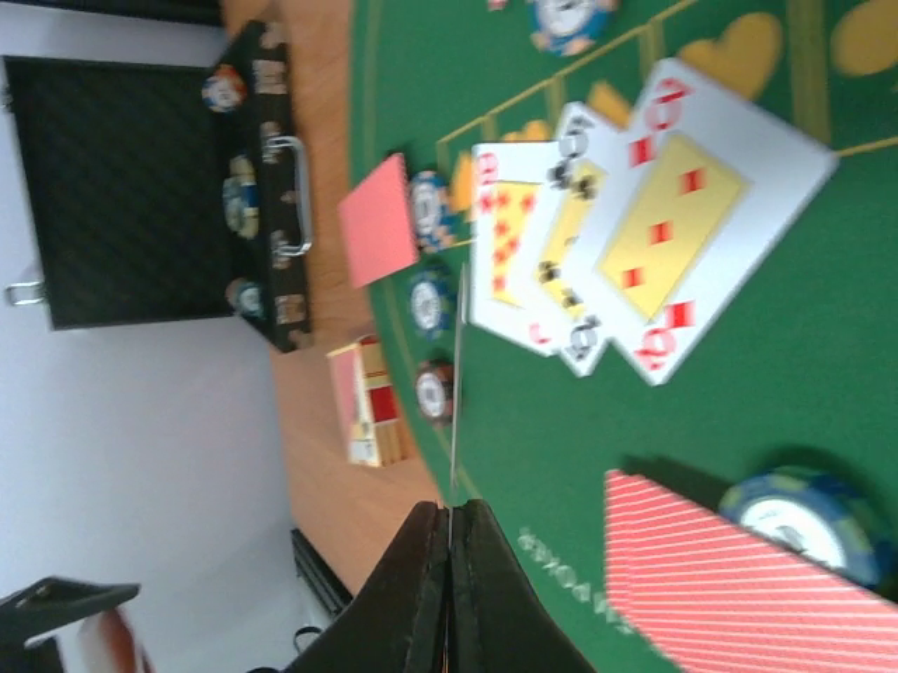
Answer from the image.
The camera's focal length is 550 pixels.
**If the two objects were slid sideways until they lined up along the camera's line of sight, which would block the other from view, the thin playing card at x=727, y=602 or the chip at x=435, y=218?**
The thin playing card.

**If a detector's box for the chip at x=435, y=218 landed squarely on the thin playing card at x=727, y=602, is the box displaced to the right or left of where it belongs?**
Right.

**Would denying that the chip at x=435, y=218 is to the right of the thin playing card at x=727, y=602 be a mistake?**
No.

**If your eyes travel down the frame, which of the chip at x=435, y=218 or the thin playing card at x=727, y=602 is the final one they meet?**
The thin playing card.

